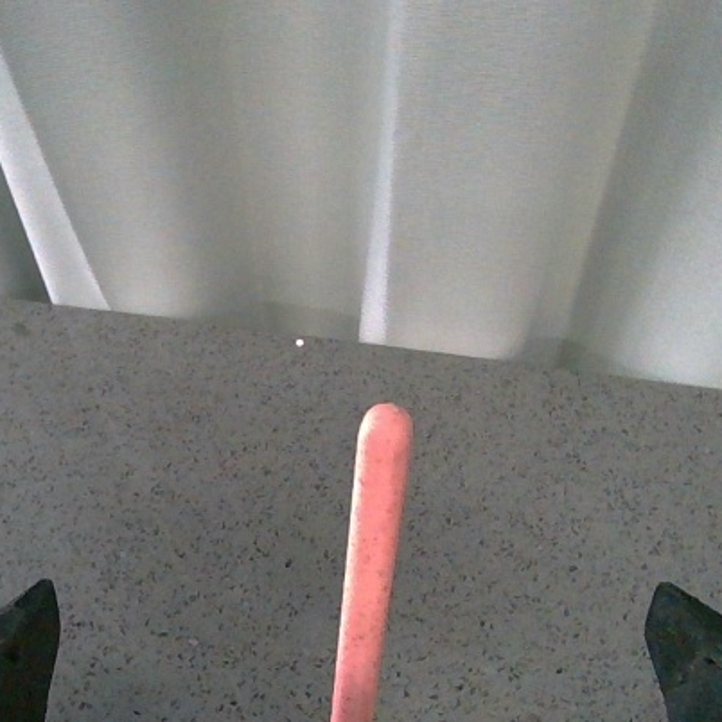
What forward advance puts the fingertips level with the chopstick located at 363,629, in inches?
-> 0.2 in
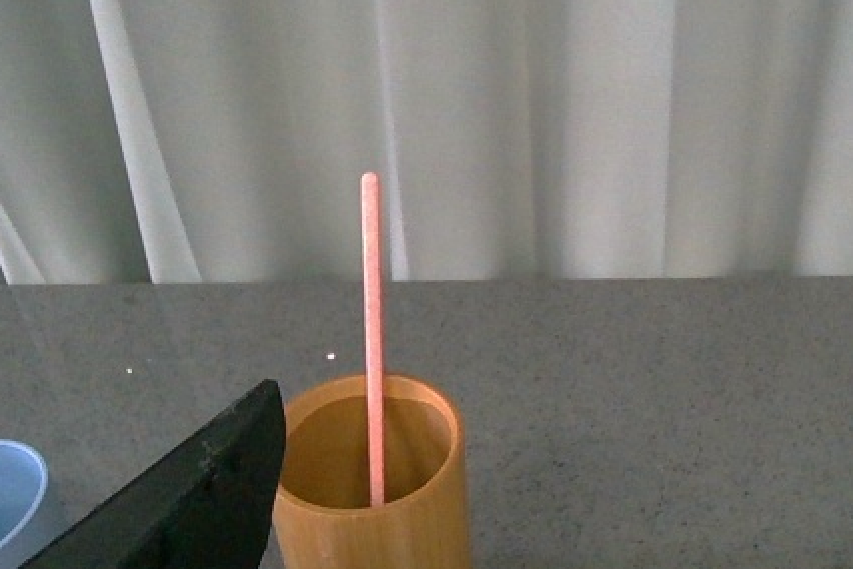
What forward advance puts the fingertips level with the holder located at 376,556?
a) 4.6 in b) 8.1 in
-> a
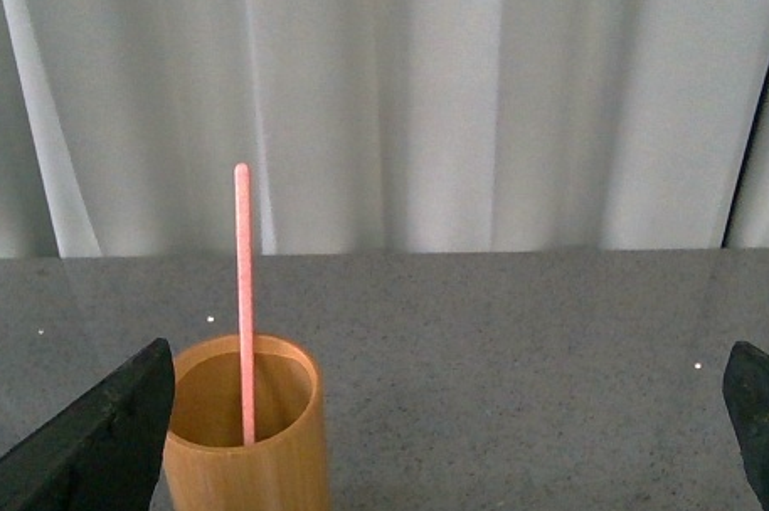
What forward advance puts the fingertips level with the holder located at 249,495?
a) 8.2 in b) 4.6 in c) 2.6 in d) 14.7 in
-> b
